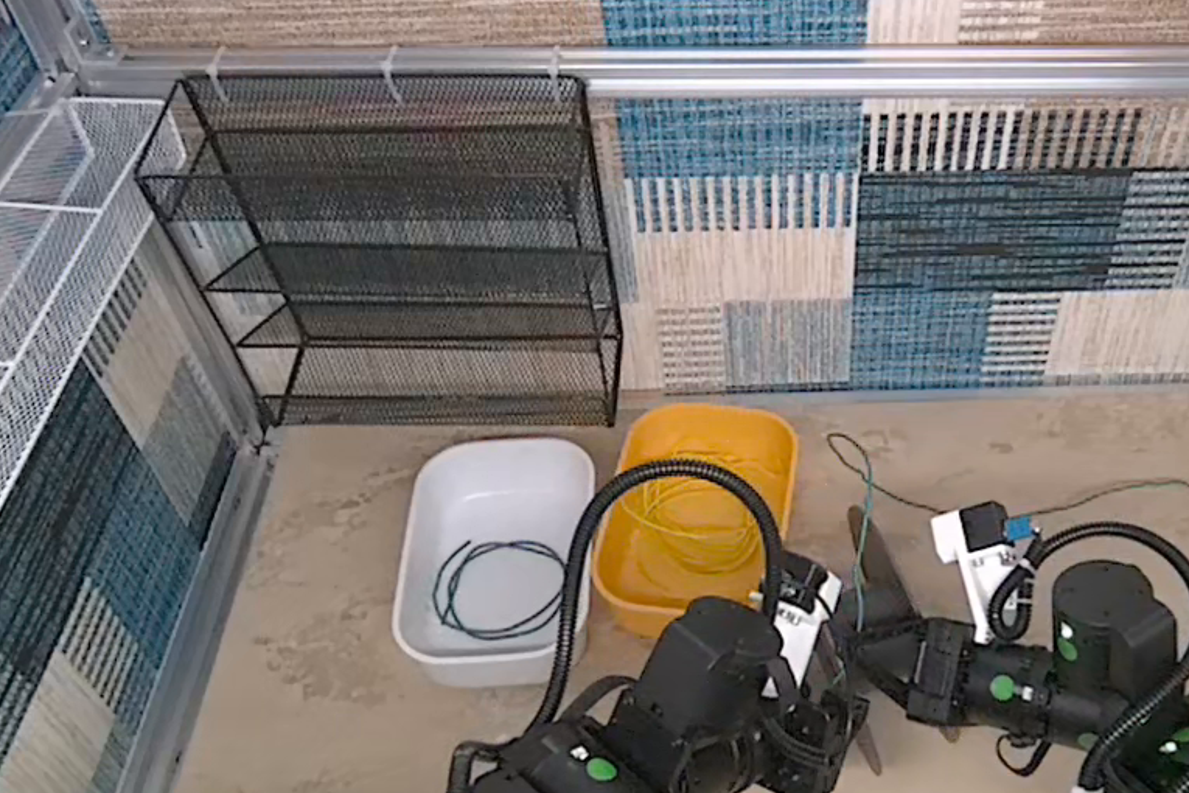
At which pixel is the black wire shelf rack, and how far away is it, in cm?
(381, 246), 112.3 cm
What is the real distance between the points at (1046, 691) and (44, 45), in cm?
90.2
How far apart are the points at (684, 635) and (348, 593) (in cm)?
58.5
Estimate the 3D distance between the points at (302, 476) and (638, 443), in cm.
35.1
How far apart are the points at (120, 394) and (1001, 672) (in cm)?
79.8
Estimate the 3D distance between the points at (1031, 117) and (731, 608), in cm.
62.0
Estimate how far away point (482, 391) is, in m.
1.25
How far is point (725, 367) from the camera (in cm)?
125.0
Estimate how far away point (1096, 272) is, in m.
1.19
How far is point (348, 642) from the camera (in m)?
1.05
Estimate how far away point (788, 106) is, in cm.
103.0
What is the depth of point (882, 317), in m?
1.21
